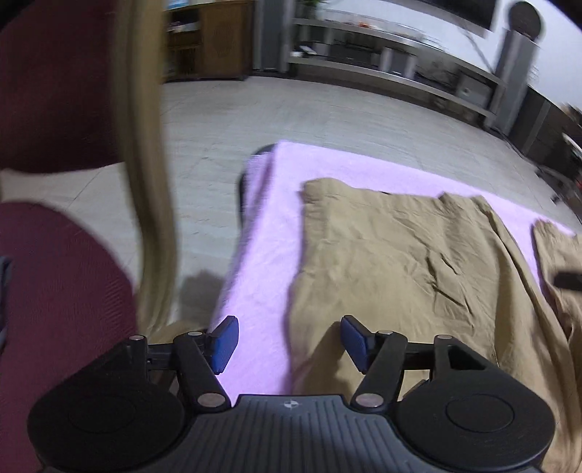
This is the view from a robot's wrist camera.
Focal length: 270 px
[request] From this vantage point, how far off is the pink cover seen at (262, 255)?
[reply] 215 mm
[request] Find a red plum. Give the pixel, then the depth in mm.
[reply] not found
